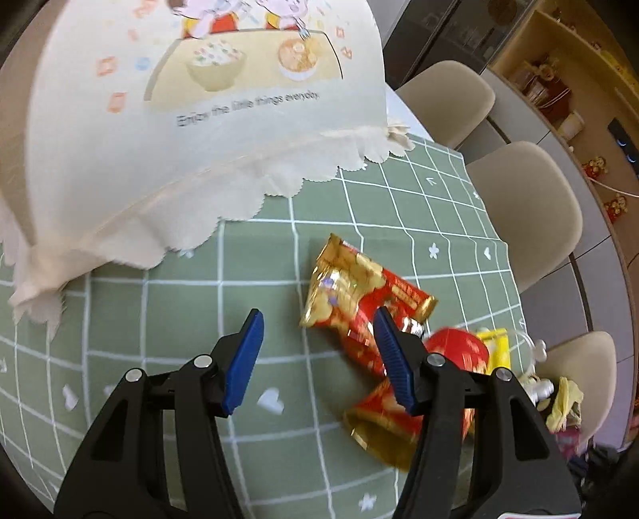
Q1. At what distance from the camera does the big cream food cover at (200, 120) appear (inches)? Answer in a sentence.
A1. The big cream food cover at (200, 120) appears at a camera distance of 4.9in.

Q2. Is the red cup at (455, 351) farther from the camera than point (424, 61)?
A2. No

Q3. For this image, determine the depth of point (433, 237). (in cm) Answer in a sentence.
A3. Along the camera's viewing axis, point (433, 237) is 21.8cm out.

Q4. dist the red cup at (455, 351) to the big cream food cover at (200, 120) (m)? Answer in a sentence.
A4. The big cream food cover at (200, 120) lies at a distance from the red cup at (455, 351) of about 0.203m.

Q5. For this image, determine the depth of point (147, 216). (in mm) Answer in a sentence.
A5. Point (147, 216) sits 124mm from the camera.

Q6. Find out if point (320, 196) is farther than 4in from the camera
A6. Yes

